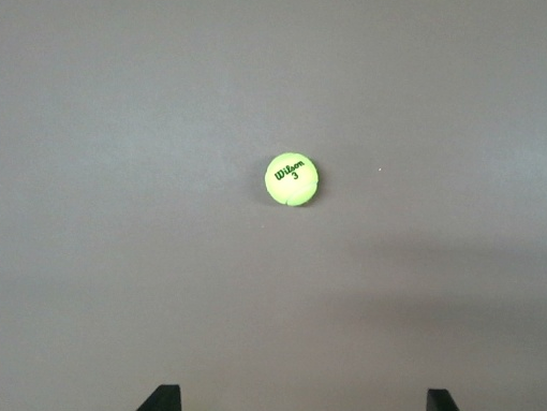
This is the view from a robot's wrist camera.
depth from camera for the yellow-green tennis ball 0.524m
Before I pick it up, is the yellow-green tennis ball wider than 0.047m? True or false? True
